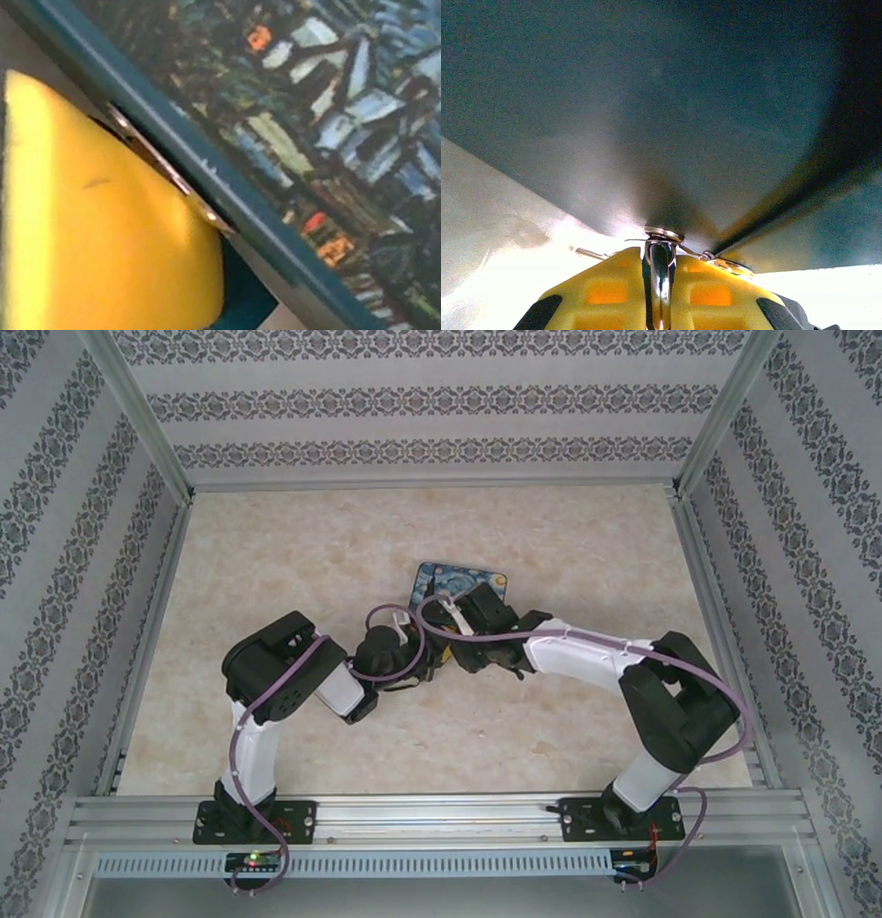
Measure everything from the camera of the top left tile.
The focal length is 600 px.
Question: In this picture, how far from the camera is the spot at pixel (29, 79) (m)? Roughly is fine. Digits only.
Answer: 0.07

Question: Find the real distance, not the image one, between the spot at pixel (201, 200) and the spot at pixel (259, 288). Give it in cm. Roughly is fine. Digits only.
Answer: 3

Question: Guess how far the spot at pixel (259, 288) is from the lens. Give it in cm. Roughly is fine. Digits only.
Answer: 9

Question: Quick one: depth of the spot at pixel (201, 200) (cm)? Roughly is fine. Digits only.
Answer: 7

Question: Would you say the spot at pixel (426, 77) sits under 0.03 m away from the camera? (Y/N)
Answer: N

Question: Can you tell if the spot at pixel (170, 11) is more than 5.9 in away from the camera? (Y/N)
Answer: N

